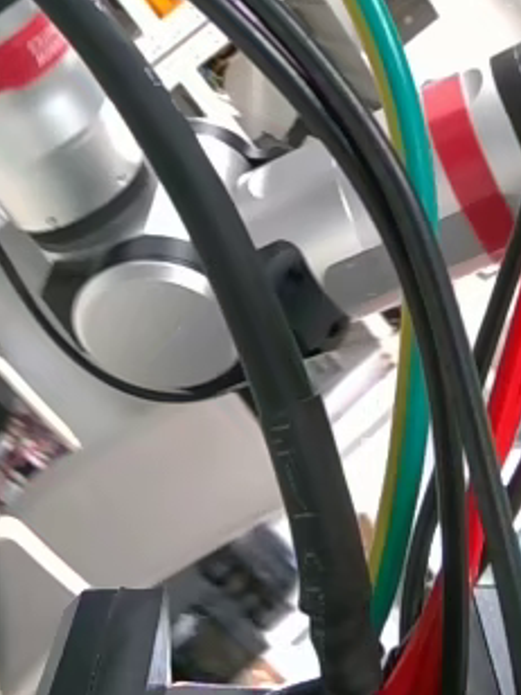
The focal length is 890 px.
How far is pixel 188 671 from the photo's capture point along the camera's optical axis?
251.9 centimetres

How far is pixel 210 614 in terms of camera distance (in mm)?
2477

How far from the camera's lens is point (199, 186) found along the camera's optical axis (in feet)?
0.259

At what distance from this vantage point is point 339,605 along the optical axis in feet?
0.278

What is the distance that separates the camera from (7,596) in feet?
3.955

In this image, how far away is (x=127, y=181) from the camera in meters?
0.389

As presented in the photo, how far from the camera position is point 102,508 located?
1378mm

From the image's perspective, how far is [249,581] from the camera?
2459mm

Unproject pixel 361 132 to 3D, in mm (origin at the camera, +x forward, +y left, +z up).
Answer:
(84, -10, 21)

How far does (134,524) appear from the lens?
4.347 ft

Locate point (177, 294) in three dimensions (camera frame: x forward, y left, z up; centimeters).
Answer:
(40.0, 3.7, 2.5)
